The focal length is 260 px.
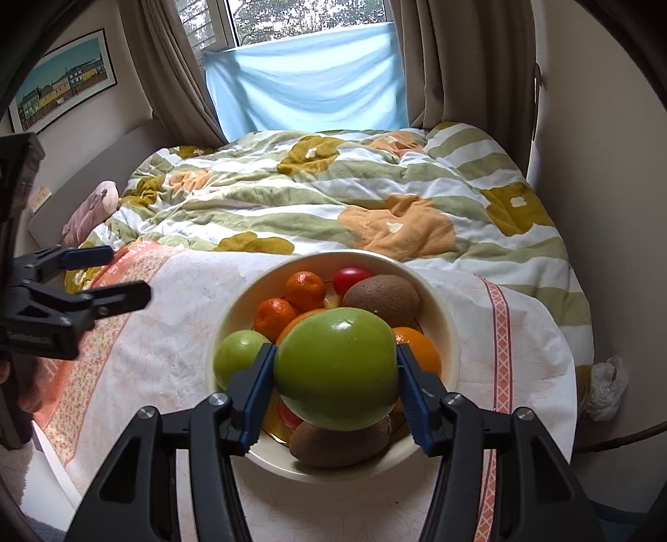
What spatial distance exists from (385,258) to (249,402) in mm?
182

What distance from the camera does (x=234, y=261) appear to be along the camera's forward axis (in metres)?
0.319

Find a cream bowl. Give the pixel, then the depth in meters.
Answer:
(450,329), 0.176 meters

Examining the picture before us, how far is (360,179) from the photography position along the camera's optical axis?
67.1 centimetres

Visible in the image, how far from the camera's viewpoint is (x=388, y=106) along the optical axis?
1.070m

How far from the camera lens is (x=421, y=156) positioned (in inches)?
30.13

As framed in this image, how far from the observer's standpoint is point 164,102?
1010mm

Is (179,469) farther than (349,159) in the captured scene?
No

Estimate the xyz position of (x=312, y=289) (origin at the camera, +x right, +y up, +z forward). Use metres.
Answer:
(-0.018, -0.005, 0.220)

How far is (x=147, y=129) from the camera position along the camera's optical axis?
3.452ft

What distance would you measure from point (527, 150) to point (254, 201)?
1203 millimetres

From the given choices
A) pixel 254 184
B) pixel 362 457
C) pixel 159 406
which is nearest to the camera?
pixel 362 457

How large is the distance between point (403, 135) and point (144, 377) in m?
1.102

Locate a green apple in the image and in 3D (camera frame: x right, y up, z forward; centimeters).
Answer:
[239, 355], at (-6.6, -5.0, 16.6)

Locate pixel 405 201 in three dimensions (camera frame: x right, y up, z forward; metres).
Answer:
(0.184, 0.216, 0.620)

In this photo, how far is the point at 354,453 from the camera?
12.4cm

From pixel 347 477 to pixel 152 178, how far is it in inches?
54.68

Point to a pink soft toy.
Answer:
(89, 208)

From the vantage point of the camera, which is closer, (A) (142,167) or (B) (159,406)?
(B) (159,406)

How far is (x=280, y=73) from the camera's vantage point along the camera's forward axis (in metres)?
1.022
